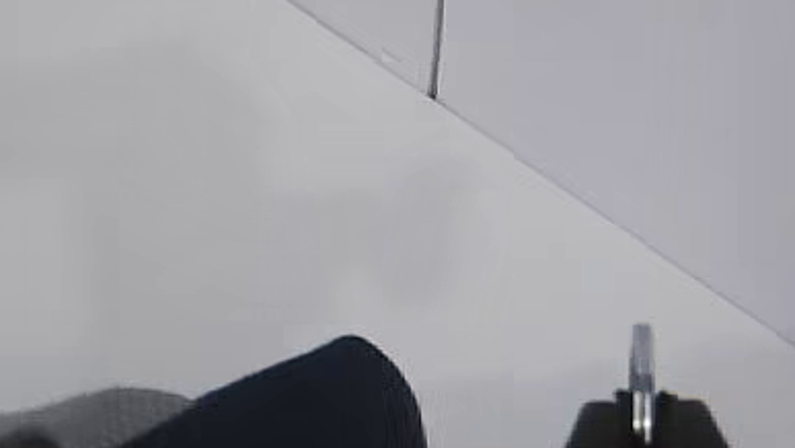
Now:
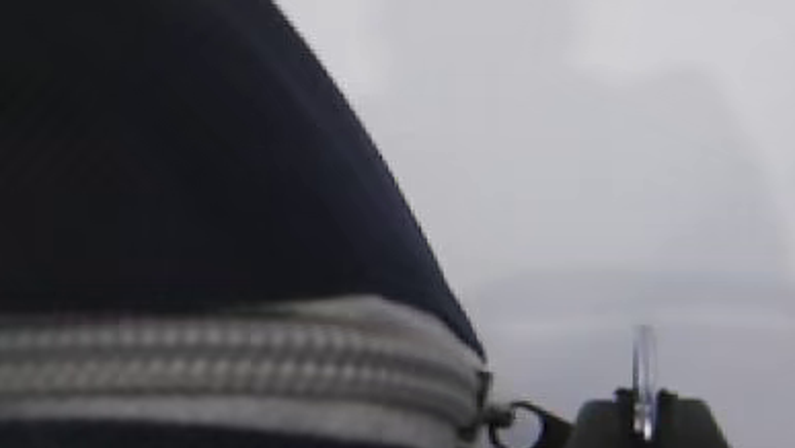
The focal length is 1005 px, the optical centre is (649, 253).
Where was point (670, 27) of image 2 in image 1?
[518, 355]
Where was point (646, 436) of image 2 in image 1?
on the gripper
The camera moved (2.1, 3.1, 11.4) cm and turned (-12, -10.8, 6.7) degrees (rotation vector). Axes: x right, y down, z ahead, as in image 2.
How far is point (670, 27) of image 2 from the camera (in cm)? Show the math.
In image 1: (518, 355)
Lens distortion: small
With the camera's turn undone = (518, 355) rotated by (12, 10.8, -6.7) degrees = (709, 147)
Parallax in y = 147 − 27 = 120 px
Pixels from centre = 147 − 253 = -106 px
Depth = (focal length × move down − pixels from centre × move ahead) ÷ parallax = (1005 × 3.1 − (-106) × 11.4) ÷ 120 = (3115.5 − (-1208.4)) ÷ 120 = 4323.9 ÷ 120 = 36.0 cm
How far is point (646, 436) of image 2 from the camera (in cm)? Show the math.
In image 1: it moves with the camera, so can't triangulate
Depth by eye ≈ 10.6 cm
